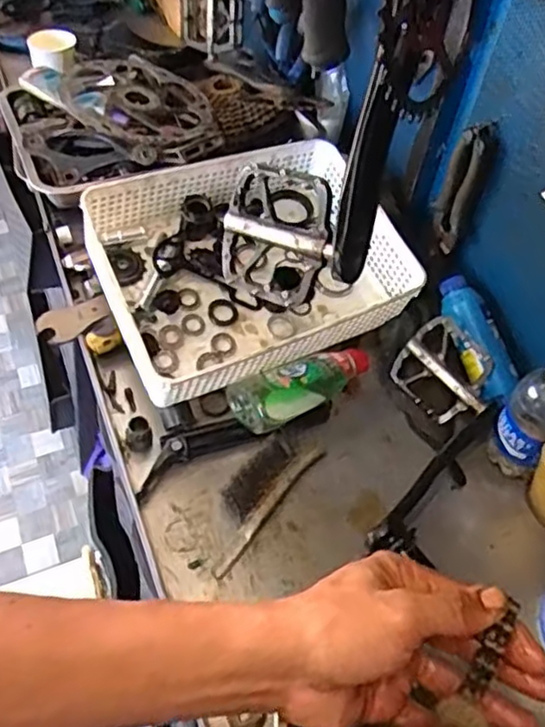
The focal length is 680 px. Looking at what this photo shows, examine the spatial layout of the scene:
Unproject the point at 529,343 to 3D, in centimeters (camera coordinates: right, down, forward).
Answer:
(26.0, -2.3, 69.1)

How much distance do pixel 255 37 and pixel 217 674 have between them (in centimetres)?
86.9

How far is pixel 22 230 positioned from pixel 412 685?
1.847m

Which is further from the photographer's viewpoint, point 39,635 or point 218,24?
point 218,24

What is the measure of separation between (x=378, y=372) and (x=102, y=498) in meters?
0.418

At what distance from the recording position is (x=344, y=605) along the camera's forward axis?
37.5 cm

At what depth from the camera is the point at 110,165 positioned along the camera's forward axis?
789mm

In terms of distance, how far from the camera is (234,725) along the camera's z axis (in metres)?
0.567

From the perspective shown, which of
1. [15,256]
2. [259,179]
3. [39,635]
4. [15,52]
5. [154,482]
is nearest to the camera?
[39,635]

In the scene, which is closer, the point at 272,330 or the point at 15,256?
the point at 272,330

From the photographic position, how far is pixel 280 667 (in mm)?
372

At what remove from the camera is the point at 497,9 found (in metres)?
0.600

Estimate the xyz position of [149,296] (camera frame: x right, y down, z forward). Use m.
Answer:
(-0.134, -0.075, 0.736)

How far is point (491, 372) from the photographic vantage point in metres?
0.705

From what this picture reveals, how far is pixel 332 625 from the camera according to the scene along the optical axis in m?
0.370

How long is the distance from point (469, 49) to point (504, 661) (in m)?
0.547

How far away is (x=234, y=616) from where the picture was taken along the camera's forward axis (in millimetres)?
379

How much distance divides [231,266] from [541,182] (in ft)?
1.031

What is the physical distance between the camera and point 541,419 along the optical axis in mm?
648

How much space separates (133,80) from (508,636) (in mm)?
793

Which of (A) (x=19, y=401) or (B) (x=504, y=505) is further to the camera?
(A) (x=19, y=401)

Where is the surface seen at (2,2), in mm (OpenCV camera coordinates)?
(-492, -656, 1151)

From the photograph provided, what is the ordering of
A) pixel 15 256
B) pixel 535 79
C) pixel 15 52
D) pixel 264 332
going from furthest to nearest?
pixel 15 256
pixel 15 52
pixel 264 332
pixel 535 79
